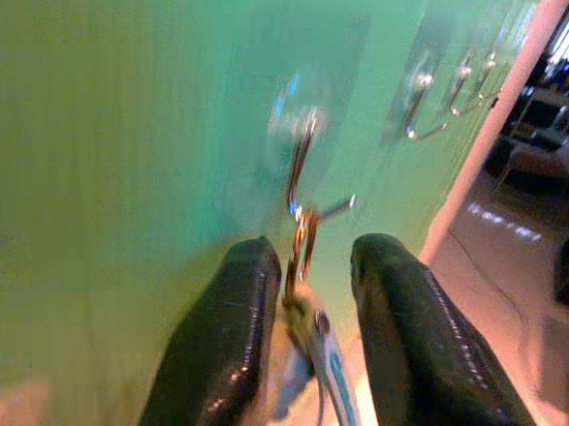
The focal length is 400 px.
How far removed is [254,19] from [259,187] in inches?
1.70

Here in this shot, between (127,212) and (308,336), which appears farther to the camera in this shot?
(308,336)

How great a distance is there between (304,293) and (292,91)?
2.16 inches

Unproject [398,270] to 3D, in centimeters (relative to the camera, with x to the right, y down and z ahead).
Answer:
(2.3, 1.1, 7.8)

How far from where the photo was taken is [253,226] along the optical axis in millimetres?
110

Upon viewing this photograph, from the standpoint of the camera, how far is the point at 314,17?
0.088 meters

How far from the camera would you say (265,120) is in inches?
3.70

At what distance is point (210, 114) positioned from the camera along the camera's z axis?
0.079 meters

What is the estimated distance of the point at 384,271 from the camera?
0.263 ft

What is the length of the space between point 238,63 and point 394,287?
53 mm

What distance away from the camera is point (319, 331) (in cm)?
10.5

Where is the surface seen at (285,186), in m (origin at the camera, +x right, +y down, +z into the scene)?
(0.000, -0.008, 0.113)

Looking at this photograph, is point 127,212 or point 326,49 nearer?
point 127,212

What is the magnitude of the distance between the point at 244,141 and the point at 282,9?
0.096 ft

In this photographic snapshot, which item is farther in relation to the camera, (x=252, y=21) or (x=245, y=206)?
(x=245, y=206)

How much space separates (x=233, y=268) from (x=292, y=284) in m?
0.035

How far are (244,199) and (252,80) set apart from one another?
3.2 cm

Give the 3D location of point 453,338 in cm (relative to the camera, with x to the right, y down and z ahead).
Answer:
(2.7, 2.0, 6.3)

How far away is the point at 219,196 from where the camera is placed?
0.312ft

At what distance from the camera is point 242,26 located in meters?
0.074

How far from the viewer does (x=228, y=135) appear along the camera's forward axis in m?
0.086
